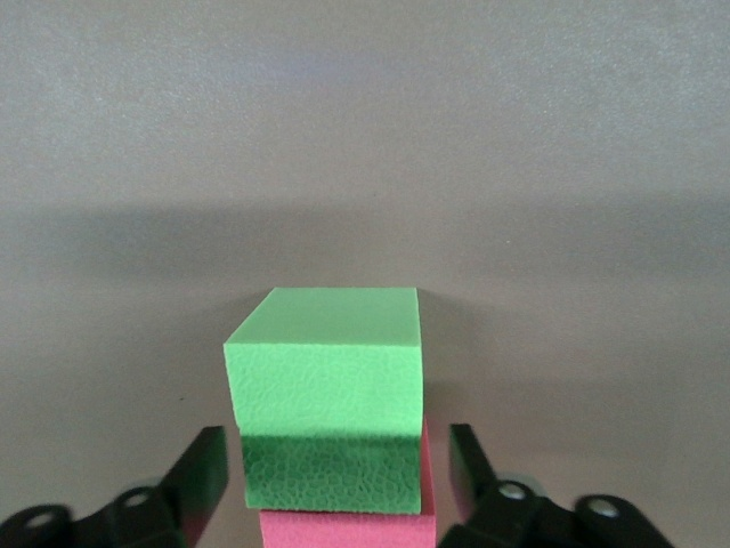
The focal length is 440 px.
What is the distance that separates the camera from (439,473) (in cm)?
20.5

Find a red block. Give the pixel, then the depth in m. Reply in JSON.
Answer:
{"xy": [348, 529], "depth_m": 0.140}

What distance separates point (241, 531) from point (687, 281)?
0.773 ft

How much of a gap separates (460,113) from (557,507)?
0.131m

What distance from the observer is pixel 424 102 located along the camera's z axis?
6.45 inches

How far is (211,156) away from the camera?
6.84 inches

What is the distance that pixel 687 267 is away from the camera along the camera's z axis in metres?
0.173

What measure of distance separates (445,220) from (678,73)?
0.096 metres

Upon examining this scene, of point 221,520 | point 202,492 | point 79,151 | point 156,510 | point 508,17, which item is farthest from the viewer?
point 221,520

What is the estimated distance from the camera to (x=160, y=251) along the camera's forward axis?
0.185m

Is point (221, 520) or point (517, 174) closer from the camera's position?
point (517, 174)

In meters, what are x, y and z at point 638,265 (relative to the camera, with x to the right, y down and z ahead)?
(0.107, -0.004, 0.174)

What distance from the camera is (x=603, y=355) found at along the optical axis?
184mm

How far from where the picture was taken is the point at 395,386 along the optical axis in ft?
0.404

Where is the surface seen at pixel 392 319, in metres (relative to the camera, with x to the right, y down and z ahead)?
(0.008, 0.014, 0.143)

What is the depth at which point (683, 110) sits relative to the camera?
158 mm

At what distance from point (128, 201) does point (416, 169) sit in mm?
119

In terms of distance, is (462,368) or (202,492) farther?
(462,368)
